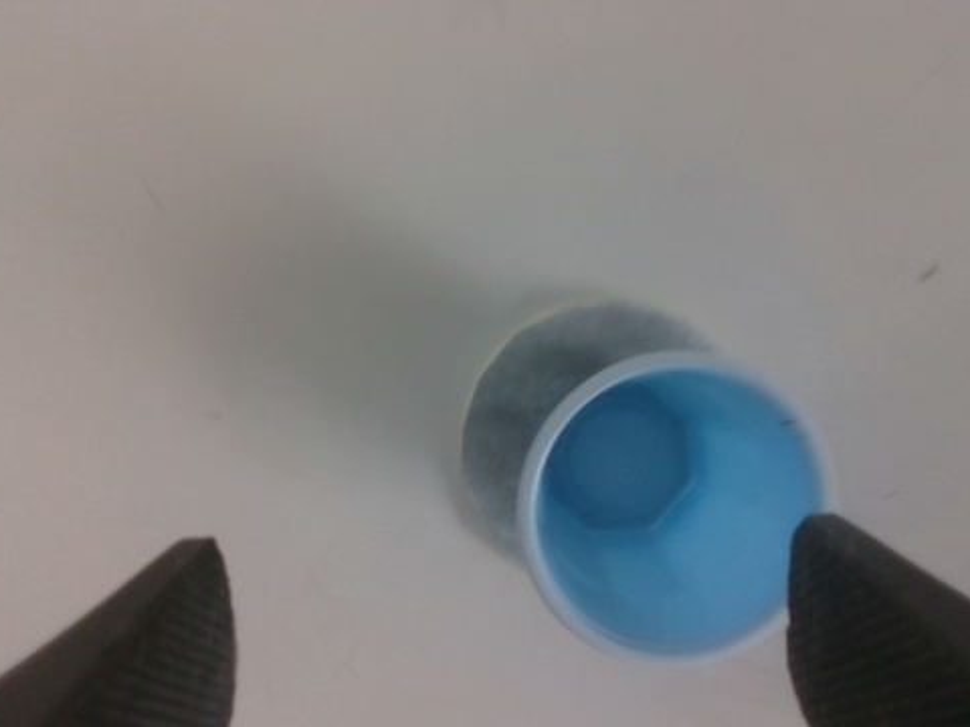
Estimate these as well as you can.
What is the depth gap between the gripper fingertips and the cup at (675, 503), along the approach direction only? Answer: 134 mm
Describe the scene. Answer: A blue cup with a pale rim is seen from above, with a grey round shape partly visible behind it. It is on a pale surface with a few small dark marks and a soft shadow. Two dark gripper fingers show at the lower corners.
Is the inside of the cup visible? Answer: Yes, it's visible.
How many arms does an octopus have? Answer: An octopus has eight arms.
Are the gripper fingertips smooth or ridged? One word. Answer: Ridged
